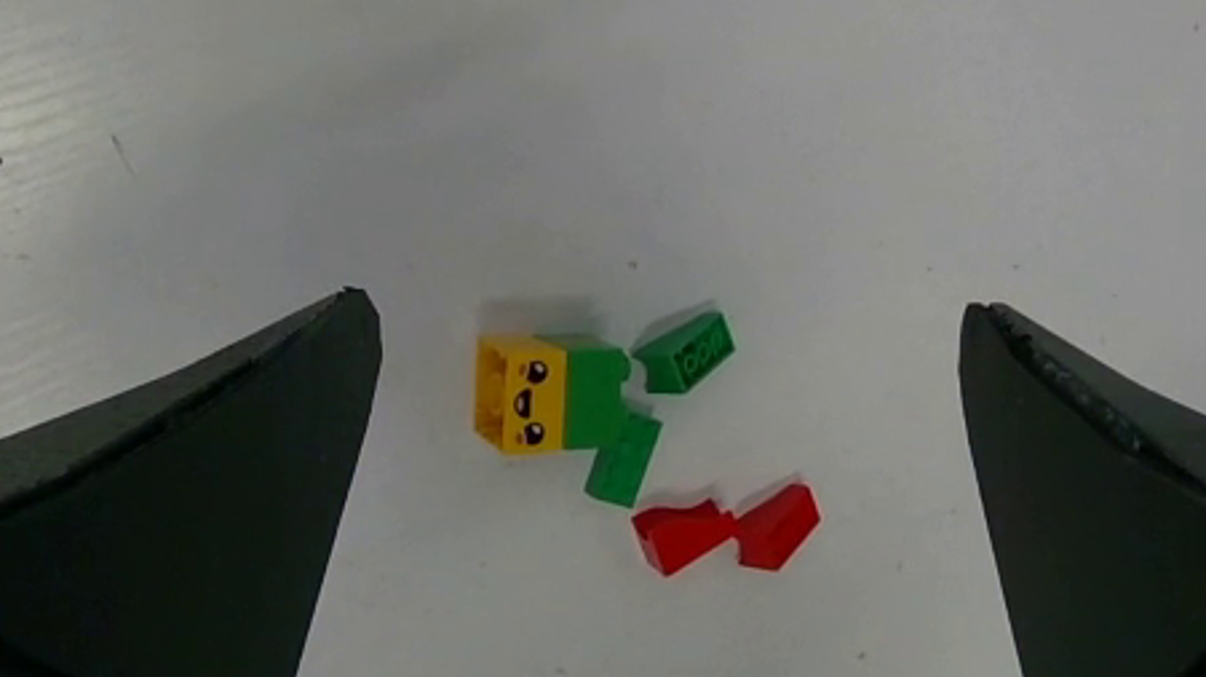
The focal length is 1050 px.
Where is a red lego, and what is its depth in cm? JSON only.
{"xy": [774, 528], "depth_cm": 38.2}
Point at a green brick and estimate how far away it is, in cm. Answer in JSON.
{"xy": [677, 359], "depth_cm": 36.2}
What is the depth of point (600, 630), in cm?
36.7
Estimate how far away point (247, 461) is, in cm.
10.9
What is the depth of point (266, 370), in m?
0.114
